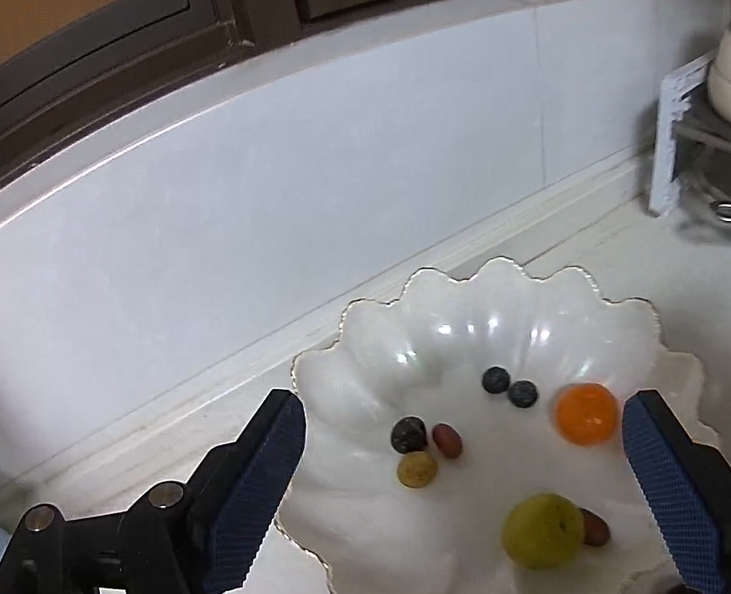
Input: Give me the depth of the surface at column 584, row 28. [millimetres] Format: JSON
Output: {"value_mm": 365}
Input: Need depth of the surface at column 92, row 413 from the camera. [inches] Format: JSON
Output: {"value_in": 13.9}
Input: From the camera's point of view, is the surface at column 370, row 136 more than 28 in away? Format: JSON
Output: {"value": false}
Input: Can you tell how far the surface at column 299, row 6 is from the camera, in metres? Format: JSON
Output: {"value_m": 0.330}
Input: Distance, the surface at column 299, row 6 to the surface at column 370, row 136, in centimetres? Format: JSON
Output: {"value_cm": 12.2}
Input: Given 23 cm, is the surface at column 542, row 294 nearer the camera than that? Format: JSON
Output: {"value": false}
